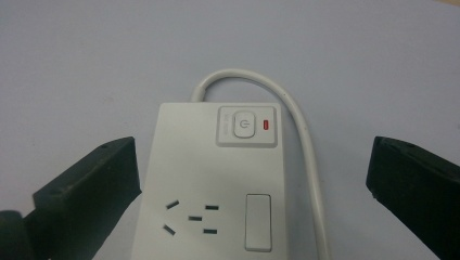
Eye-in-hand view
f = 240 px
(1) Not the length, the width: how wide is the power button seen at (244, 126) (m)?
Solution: ~0.013m.
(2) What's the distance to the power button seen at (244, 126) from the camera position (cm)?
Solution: ~15.0cm.
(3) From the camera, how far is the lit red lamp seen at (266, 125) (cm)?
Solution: ~14.9cm.
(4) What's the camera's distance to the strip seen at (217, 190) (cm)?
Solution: ~13.7cm.
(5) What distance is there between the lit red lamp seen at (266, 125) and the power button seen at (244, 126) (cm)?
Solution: ~1.4cm.
